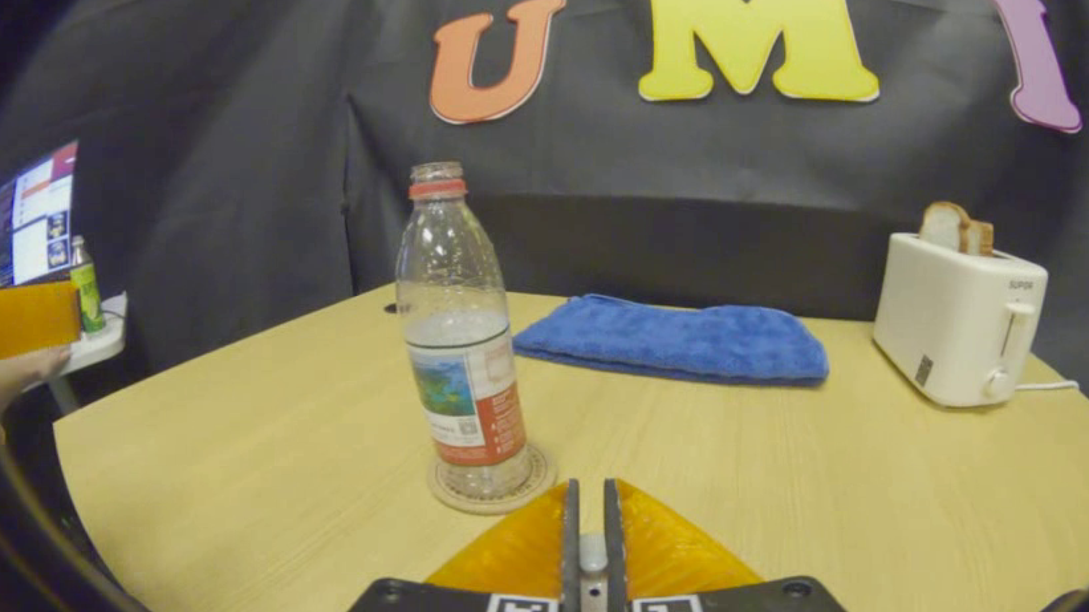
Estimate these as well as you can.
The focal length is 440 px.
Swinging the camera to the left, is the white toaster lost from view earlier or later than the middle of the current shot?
earlier
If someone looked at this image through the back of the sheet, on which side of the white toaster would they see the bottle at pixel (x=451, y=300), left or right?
right
